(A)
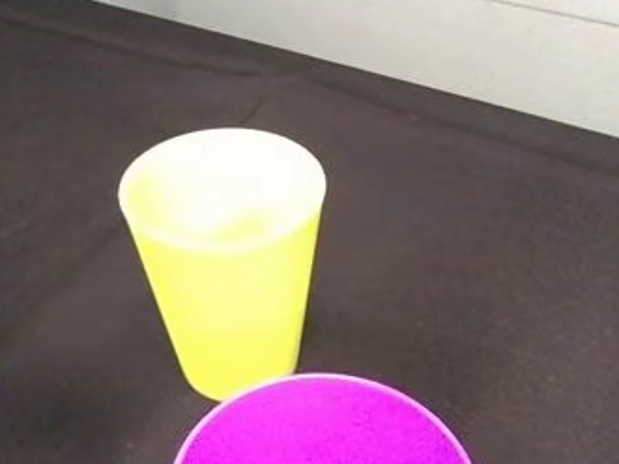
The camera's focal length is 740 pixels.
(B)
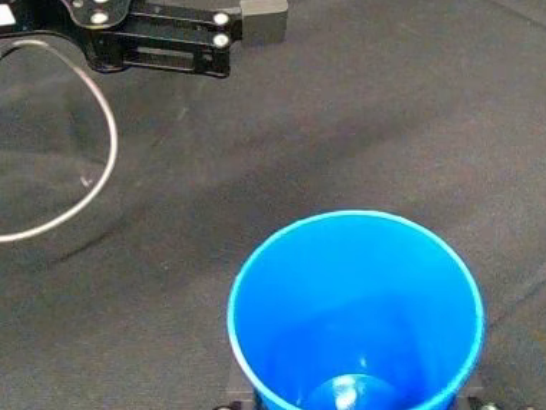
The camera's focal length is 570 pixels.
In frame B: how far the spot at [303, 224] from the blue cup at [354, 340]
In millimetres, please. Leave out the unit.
48

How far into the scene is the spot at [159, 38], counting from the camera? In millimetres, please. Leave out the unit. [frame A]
504

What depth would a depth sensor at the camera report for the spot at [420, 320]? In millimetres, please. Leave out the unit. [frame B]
176

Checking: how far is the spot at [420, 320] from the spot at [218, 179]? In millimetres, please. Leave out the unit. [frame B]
153

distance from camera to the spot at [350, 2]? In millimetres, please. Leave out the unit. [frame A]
752

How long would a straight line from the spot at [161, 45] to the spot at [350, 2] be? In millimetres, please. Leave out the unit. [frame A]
310

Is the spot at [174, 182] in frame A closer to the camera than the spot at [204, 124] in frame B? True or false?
true

